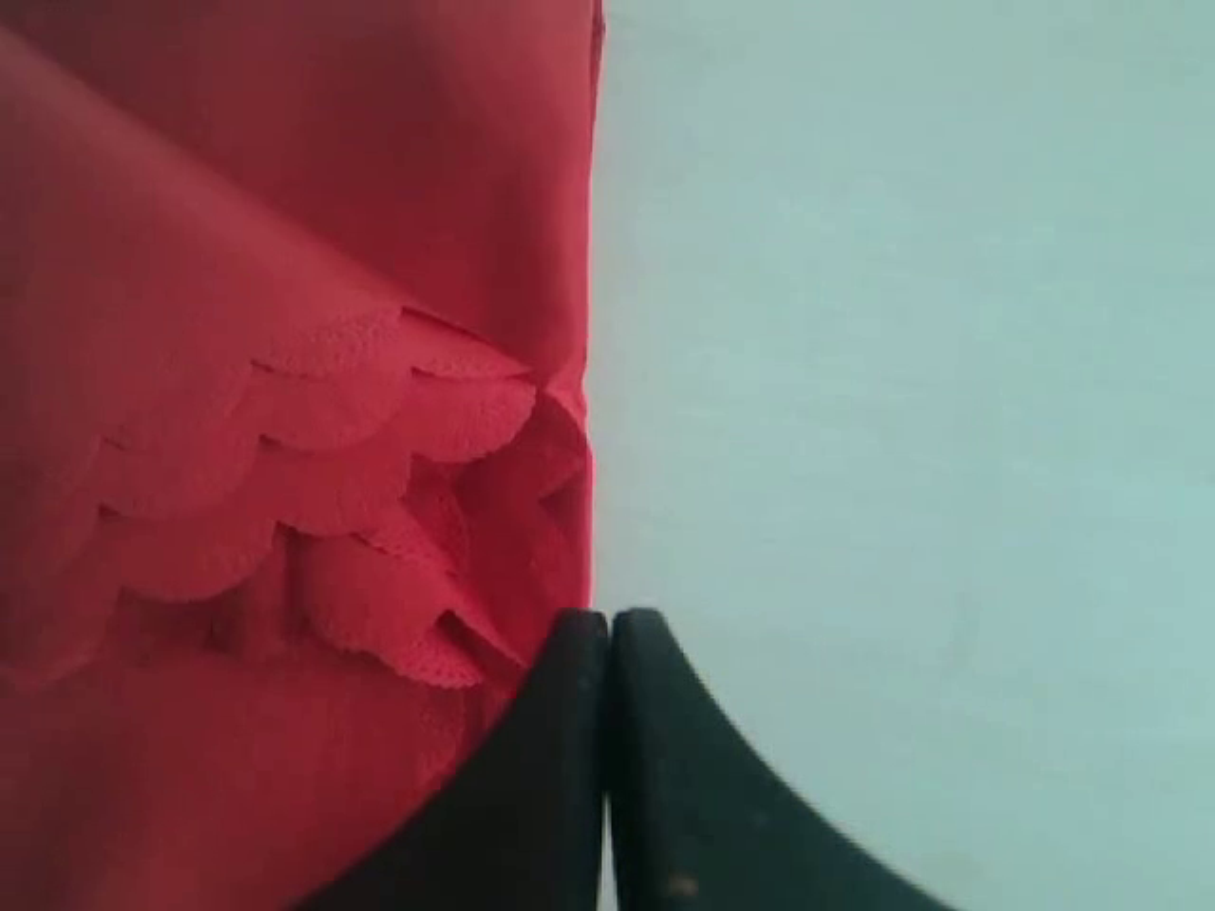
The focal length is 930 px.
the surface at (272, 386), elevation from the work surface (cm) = 2.6
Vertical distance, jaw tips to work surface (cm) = 13.6
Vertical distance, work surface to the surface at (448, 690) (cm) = 1.7
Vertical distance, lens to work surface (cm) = 26.0
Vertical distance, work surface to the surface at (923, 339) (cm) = 0.0
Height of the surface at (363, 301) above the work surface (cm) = 2.3
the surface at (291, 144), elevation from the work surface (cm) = 2.6
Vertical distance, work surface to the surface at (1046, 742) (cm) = 0.0
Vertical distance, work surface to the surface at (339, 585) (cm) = 2.2
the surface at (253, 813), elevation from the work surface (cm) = 2.1
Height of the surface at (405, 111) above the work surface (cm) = 2.7
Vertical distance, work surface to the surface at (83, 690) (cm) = 2.6
